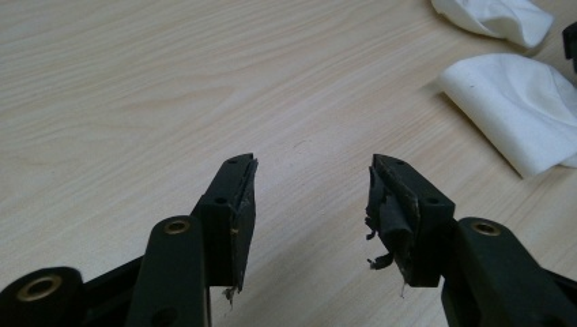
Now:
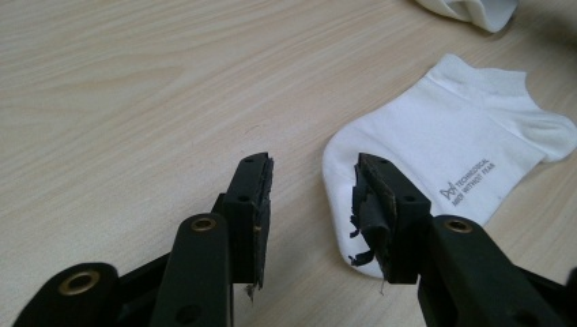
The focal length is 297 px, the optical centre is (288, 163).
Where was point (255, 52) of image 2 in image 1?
[298, 72]
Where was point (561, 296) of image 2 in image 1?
on the gripper
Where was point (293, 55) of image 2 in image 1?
[333, 74]
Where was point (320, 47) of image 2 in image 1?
[358, 66]
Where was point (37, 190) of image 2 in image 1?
[114, 198]
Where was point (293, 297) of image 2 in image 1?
[345, 302]
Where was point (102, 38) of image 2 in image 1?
[161, 61]
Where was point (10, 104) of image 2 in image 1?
[88, 121]
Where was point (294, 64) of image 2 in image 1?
[335, 83]
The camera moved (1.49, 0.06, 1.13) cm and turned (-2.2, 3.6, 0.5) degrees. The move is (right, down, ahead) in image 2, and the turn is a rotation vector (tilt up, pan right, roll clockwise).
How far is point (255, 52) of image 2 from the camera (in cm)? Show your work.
Match in image 1: (298, 72)
Lens distortion: small
Corrected for the turn = (298, 72) rotated by (2.2, -3.6, -0.5) degrees = (278, 59)
Parallax in x = 278 - 255 = 23 px
Pixels from centre = 278 - 288 = -10 px
Depth = (focal length × move right - pixels from centre × move ahead) / parallax = (297 × 1.49 - (-10) × 1.13) / 23 = (442.53 - (-11.3)) / 23 = 453.83 / 23 = 19.7 cm
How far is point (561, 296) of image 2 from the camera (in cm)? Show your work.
Match in image 1: it moves with the camera, so can't triangulate
Depth ≈ 5.9 cm
